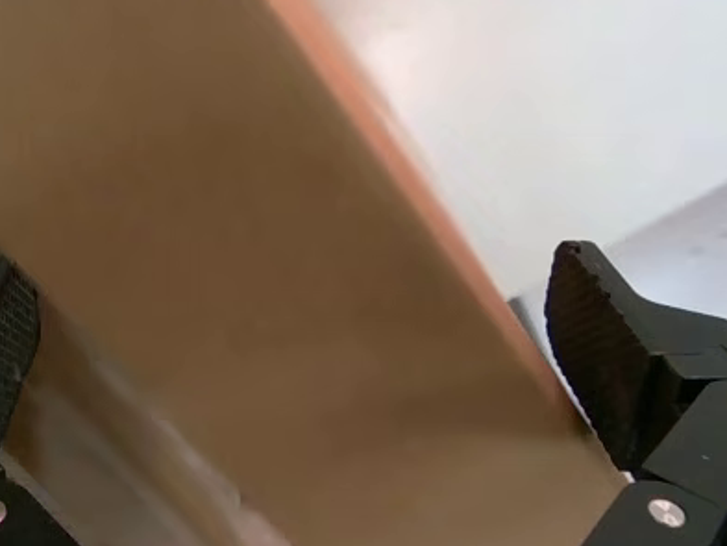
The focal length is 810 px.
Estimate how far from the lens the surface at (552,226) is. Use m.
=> 0.466 metres
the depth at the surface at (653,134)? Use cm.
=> 45.3 centimetres
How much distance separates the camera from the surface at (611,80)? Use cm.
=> 42.8 centimetres
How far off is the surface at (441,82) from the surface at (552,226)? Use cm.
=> 11.4 centimetres
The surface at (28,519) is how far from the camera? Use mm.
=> 84 millimetres
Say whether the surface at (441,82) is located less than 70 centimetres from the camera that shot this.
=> Yes
